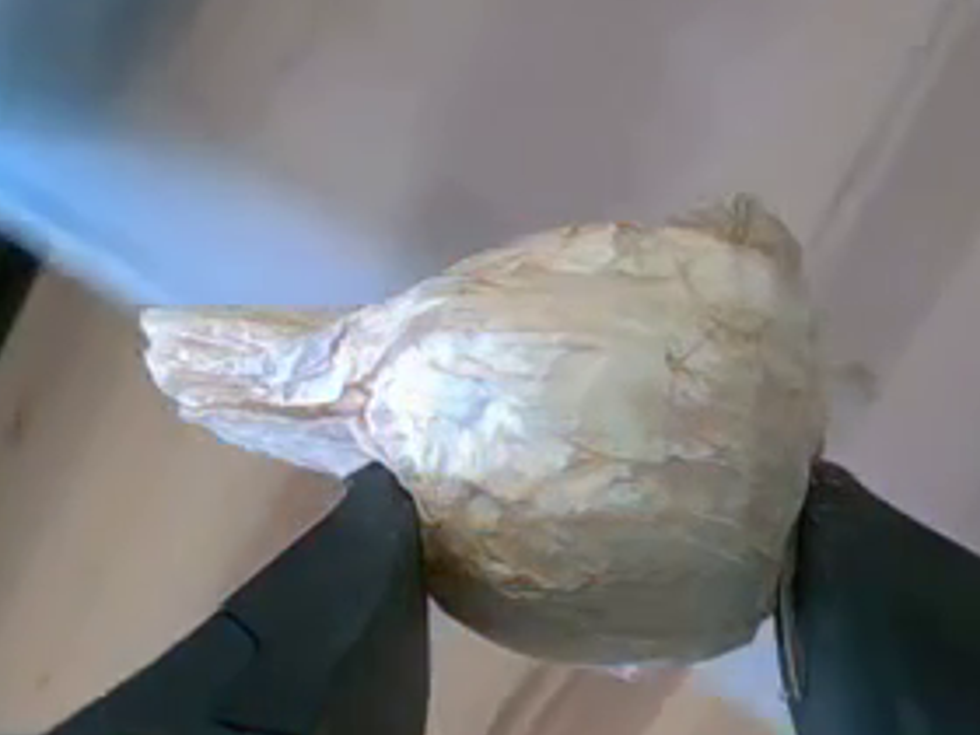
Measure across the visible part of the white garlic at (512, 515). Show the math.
Actual span: about 3.4 cm
Edges: (465, 264), (539, 656)
Span in the image = sqrt((539 - 465)^2 + (656 - 264)^2) = 399 px
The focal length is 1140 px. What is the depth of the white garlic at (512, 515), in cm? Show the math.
Depth = focal length * actual span / span in the image = 1140 * 3.4 / 399 = 9.7 cm
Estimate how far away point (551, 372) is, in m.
0.092
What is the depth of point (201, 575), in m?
0.215
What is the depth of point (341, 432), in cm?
10.7
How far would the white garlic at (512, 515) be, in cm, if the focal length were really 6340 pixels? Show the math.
Depth = focal length * actual span / span in the image = 6340 * 3.4 / 399 = 54.0 cm
